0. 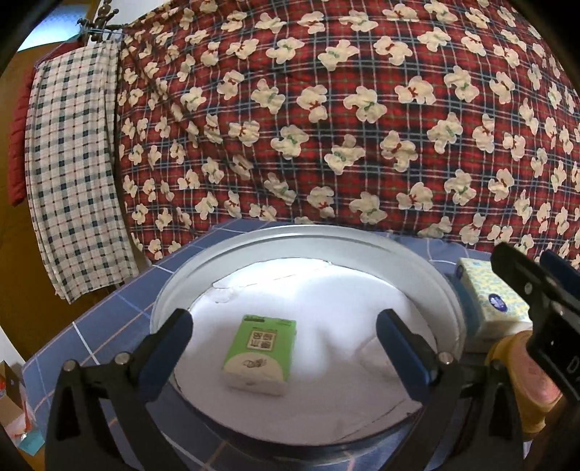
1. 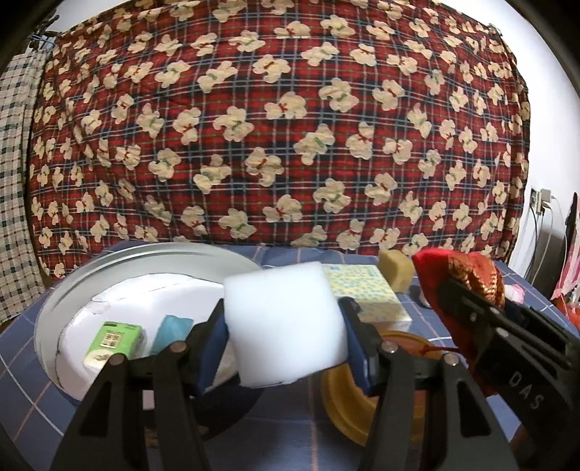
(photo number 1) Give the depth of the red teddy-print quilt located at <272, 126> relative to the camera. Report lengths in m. about 0.370 m
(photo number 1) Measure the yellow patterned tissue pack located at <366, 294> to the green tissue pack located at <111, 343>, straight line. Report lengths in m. about 0.274 m
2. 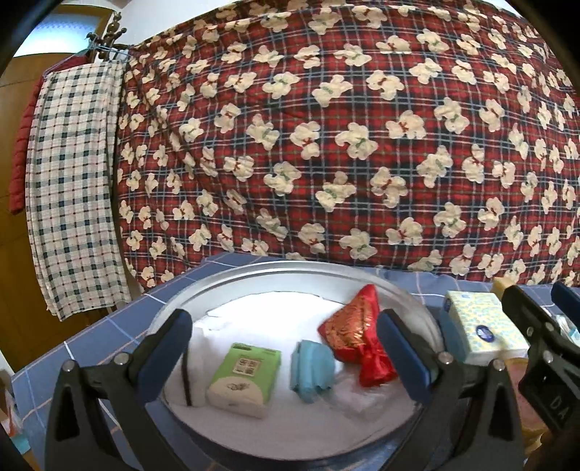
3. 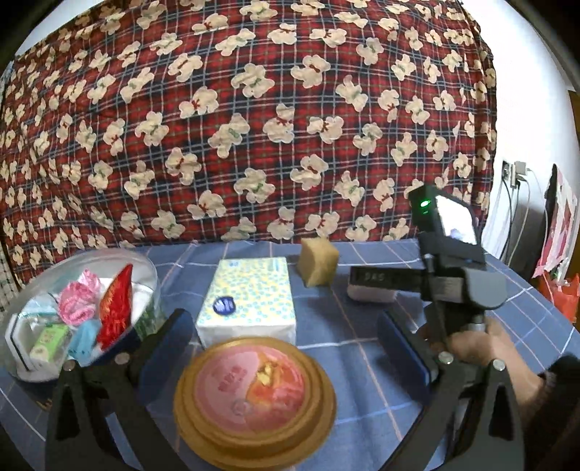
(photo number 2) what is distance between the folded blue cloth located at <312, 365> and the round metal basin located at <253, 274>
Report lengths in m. about 0.162 m
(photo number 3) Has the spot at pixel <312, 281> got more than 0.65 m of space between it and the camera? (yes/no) no
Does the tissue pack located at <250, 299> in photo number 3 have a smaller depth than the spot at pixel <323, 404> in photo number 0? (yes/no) no
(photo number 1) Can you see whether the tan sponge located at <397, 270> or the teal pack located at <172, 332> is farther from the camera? the tan sponge
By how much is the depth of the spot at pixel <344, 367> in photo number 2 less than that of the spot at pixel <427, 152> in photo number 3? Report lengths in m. 0.239 m
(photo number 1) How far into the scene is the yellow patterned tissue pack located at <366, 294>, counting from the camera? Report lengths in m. about 0.234 m
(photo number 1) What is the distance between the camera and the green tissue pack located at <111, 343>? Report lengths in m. about 0.149 m
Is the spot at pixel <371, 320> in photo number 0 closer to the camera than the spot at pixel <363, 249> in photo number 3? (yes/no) yes
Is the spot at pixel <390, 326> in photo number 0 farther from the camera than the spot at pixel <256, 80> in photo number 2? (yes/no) no
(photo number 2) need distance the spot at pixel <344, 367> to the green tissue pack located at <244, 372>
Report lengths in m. about 0.095 m
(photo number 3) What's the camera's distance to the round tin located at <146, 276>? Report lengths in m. about 0.255 m
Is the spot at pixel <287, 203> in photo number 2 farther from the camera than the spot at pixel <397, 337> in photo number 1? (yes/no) yes
